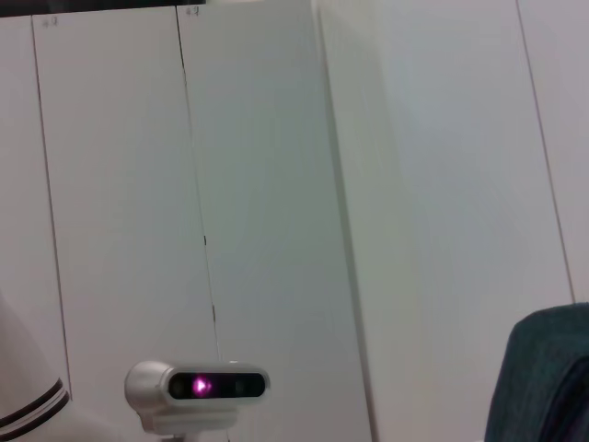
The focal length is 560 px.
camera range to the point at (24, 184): 1.5m.
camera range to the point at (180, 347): 1.5m.
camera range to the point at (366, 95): 1.3m.
